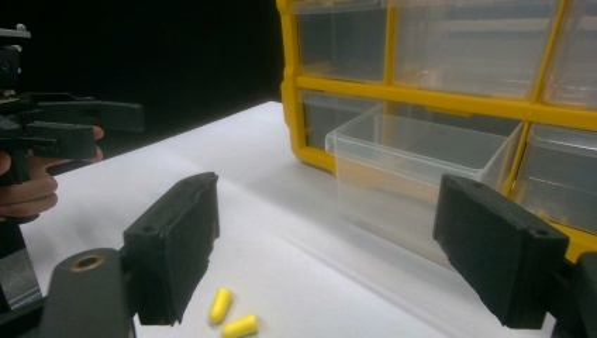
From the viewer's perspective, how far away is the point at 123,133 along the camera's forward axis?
51.5cm

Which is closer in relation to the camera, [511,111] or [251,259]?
[511,111]

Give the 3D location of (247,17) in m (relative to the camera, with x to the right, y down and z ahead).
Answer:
(-0.105, -0.313, 0.632)

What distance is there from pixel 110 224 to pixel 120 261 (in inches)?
13.00

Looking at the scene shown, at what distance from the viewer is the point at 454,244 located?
8.9 centimetres

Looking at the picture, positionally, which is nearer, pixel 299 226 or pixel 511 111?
pixel 511 111

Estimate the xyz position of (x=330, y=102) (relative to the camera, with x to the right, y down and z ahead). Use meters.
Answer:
(0.037, -0.076, 0.348)

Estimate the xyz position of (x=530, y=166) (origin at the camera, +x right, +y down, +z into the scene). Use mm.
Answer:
(182, -1, 238)

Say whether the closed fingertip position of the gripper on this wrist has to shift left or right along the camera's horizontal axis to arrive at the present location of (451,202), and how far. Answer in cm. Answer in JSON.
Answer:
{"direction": "right", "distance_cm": 3.6}

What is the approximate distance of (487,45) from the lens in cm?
23.4

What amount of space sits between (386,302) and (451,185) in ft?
0.55

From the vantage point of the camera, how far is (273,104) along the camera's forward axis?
67.7cm

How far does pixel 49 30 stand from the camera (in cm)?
42.3

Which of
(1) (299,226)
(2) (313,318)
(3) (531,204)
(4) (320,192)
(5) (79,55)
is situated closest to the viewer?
(2) (313,318)

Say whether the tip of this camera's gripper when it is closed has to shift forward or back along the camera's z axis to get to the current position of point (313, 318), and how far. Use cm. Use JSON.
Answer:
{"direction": "forward", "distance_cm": 10.7}

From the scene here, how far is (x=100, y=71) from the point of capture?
47.6cm

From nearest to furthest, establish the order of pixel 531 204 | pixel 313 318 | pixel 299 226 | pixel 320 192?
pixel 313 318 → pixel 531 204 → pixel 299 226 → pixel 320 192

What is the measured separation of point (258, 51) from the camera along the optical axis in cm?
67.2

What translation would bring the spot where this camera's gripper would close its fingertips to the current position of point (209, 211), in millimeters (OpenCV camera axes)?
(-34, 6, -26)

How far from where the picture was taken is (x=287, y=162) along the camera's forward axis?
17.15 inches

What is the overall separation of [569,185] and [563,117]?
0.05m

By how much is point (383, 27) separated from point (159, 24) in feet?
1.34

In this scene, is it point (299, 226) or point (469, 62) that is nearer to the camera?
point (469, 62)

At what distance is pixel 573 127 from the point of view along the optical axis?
209 mm

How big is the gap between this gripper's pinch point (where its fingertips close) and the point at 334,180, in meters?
0.27

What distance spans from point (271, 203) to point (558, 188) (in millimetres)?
260

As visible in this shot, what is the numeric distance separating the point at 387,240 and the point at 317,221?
7.2 centimetres
